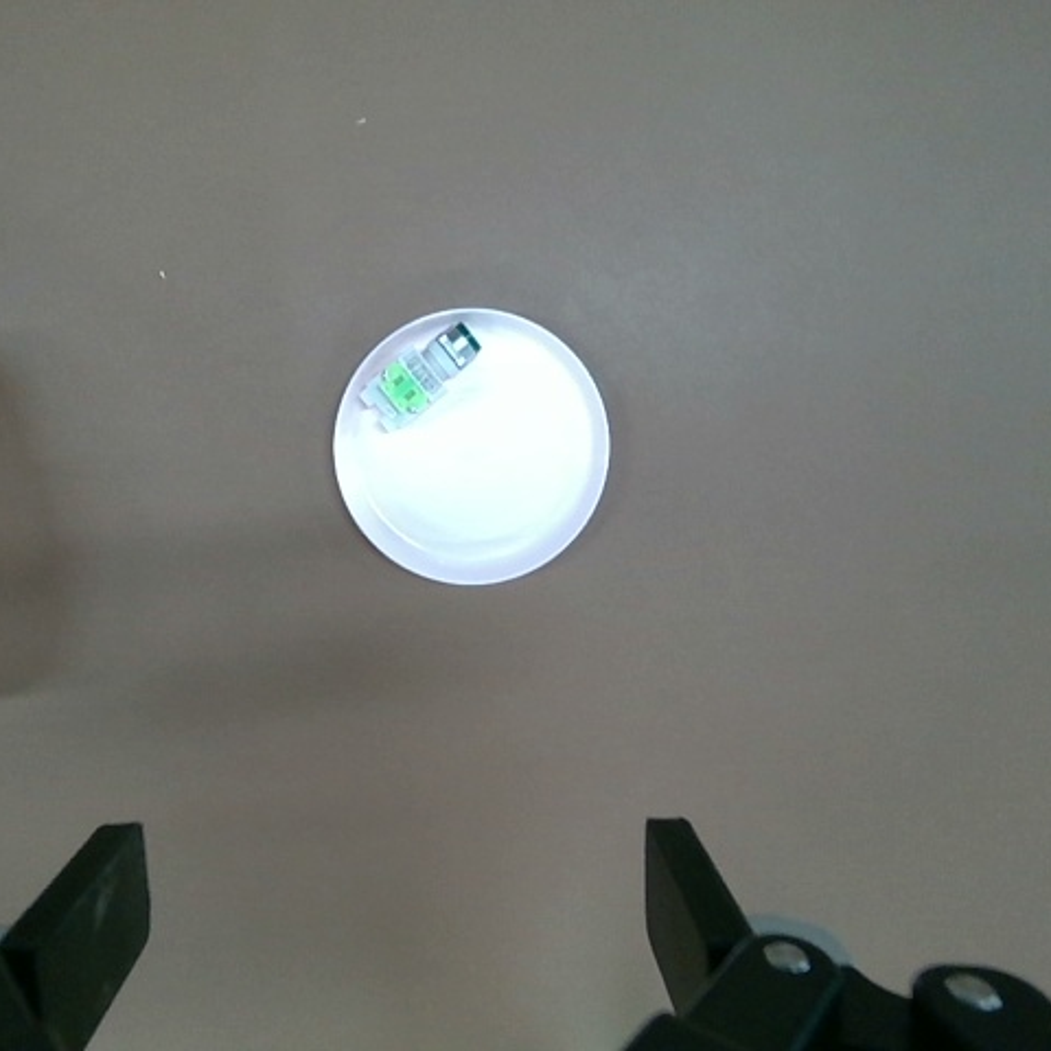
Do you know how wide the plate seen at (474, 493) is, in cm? 18.6
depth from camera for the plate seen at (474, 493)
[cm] 58.8
